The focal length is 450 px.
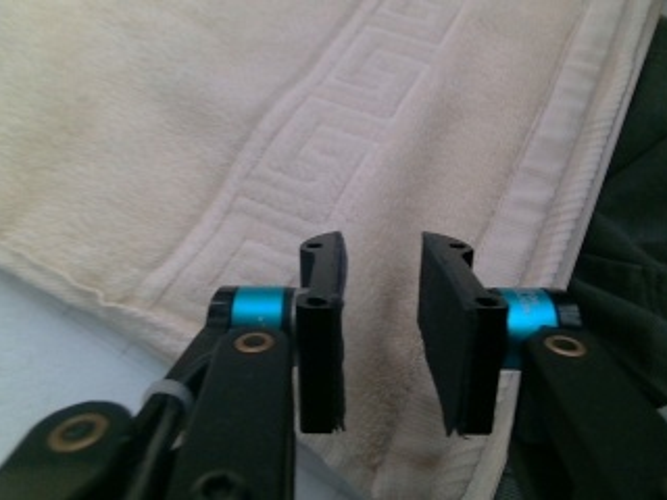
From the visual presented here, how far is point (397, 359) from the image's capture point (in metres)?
0.130

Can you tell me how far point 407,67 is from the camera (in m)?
0.184

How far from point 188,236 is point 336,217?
0.049 m

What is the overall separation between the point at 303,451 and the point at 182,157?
108mm

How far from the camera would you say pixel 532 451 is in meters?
0.072

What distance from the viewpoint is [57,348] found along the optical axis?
0.132m

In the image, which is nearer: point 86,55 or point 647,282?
point 86,55

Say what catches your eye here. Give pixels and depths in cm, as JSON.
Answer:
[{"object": "cream towel", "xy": [155, 134], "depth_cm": 16.9}]

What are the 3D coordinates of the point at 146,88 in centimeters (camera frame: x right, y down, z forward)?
(-7.4, -6.4, 18.0)

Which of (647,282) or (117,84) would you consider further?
(647,282)

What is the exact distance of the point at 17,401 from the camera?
0.125 meters

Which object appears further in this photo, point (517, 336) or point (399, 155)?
point (399, 155)

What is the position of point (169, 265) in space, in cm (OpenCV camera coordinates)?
(-5.2, 0.5, 14.4)

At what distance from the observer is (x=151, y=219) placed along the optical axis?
0.499ft

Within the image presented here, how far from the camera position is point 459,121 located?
17.1 centimetres

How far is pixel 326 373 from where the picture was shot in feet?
0.256

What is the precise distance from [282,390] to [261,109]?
13.7 cm

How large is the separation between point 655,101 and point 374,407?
0.261m
